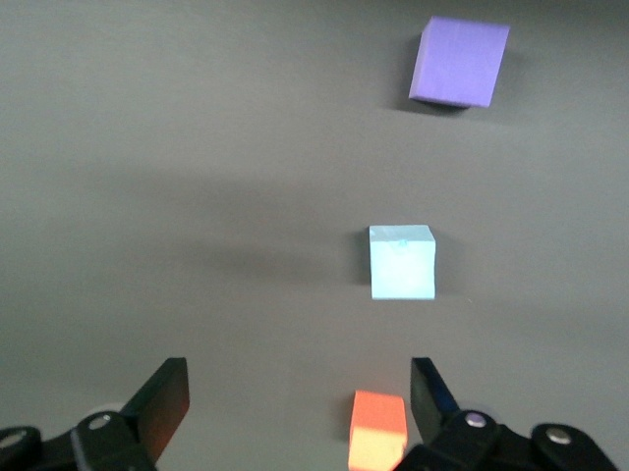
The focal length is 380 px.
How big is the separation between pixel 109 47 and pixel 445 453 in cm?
46.7

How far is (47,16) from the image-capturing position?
39.3 cm

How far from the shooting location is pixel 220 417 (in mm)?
523

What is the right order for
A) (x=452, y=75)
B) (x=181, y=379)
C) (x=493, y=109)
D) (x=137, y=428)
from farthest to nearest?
1. (x=493, y=109)
2. (x=452, y=75)
3. (x=181, y=379)
4. (x=137, y=428)

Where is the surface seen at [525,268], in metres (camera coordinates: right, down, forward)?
(0.225, 0.034, 0.409)

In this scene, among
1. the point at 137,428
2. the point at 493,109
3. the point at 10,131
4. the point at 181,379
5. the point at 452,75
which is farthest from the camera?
the point at 10,131

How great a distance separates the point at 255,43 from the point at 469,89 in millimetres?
210

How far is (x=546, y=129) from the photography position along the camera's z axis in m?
0.37

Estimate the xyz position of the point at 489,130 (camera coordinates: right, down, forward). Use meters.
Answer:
(0.170, -0.106, 0.373)

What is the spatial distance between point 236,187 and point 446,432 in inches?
14.17

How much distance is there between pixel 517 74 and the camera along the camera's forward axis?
35.5cm

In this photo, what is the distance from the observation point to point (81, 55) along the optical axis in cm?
40.1

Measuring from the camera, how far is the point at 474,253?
412 mm

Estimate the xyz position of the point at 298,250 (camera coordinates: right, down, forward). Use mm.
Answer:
(-21, 16, 436)

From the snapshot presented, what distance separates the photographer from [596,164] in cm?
36.9

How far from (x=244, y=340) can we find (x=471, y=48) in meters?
0.40

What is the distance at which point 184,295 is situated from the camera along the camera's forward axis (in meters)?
0.47

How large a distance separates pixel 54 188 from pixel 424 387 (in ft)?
1.61

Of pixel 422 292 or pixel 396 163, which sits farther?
pixel 396 163

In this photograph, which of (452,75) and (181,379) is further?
(452,75)

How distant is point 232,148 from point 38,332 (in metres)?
0.39

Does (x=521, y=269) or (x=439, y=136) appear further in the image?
(x=521, y=269)

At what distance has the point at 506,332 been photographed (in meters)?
0.43
